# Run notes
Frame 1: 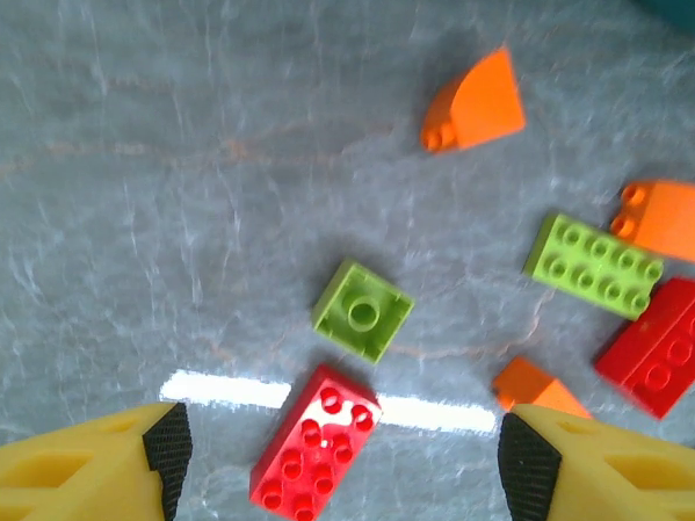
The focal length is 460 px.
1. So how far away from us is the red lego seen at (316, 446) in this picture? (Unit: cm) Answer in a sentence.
I'd say 19.4 cm.
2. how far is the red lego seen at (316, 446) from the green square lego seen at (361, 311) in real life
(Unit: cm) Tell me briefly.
Approximately 6.1 cm.
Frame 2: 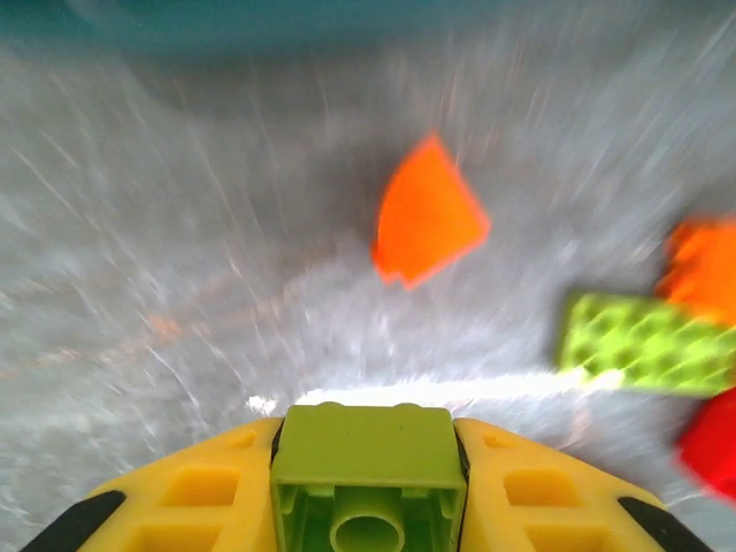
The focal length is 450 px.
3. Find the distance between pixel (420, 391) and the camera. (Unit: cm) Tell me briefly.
Depth: 17.4 cm.
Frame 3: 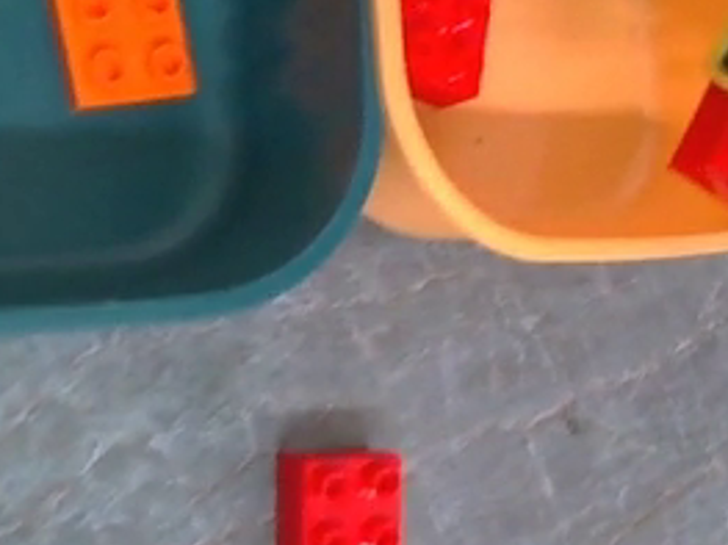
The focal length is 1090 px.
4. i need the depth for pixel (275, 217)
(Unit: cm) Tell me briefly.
Depth: 27.3 cm.
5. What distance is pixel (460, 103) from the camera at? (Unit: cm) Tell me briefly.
Approximately 34.6 cm.
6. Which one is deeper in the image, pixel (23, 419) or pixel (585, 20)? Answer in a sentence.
The farther one is pixel (585, 20).
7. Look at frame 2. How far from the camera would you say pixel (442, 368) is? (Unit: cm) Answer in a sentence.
It's roughly 17.2 cm from the lens.
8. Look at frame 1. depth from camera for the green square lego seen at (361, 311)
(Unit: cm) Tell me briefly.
19.3 cm, roughly.
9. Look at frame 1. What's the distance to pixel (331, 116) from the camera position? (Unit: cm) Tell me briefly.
Close to 19.8 cm.
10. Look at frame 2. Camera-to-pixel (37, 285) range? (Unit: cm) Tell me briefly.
Looks like 16.1 cm.
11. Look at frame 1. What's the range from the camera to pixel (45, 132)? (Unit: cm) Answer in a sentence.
It's roughly 18.0 cm from the lens.
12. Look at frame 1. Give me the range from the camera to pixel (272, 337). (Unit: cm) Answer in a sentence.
I'd say 20.7 cm.
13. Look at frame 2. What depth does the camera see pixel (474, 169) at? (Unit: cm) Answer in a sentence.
Pixel (474, 169) sits about 15.6 cm away.
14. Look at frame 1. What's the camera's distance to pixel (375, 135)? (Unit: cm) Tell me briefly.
20.3 cm or so.
